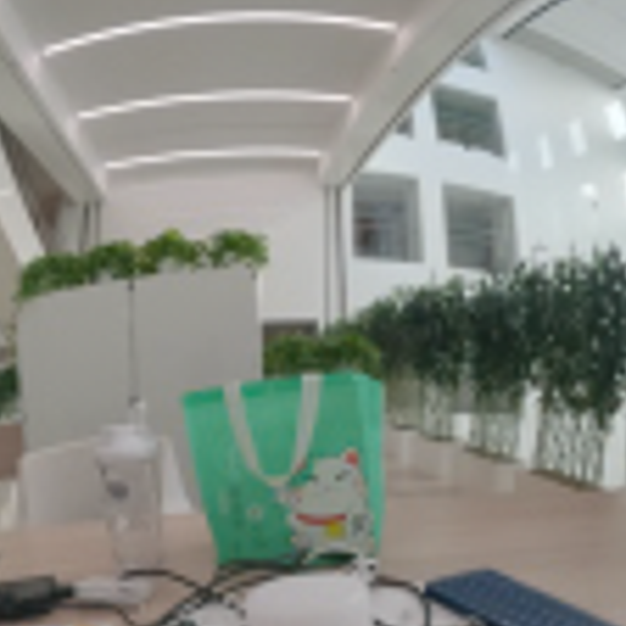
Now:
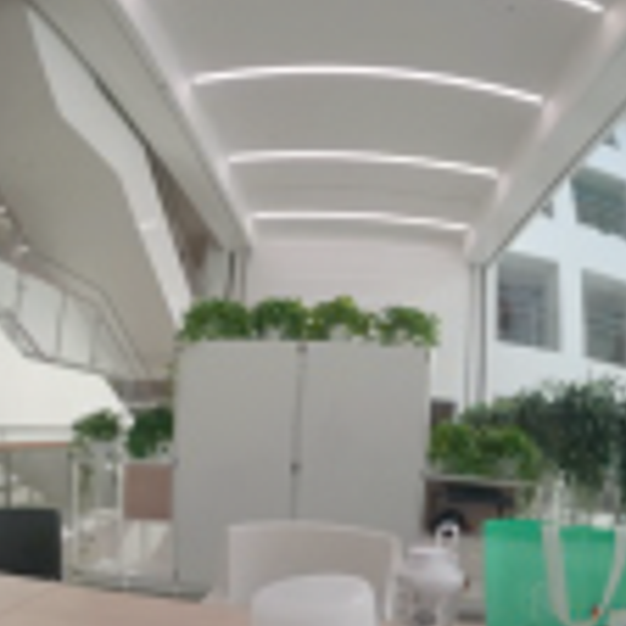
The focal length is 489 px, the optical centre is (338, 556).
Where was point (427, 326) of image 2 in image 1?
[254, 246]
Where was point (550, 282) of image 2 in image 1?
[410, 197]
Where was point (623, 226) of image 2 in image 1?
[488, 141]
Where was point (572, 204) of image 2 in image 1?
[433, 122]
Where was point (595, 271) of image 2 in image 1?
[456, 183]
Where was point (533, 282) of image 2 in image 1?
[394, 199]
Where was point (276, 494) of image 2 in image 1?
hidden
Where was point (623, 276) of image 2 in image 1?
[487, 187]
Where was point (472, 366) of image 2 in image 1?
[332, 284]
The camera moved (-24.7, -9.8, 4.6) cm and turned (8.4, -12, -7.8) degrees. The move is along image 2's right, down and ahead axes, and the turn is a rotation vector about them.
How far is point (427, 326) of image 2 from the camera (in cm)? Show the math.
In image 1: (254, 246)
Lens distortion: too large to triangulate
Estimated depth ≈ 262.2 cm
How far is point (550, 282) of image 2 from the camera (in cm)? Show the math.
In image 1: (410, 197)
Lens distortion: too large to triangulate
Estimated depth ≈ 576.6 cm
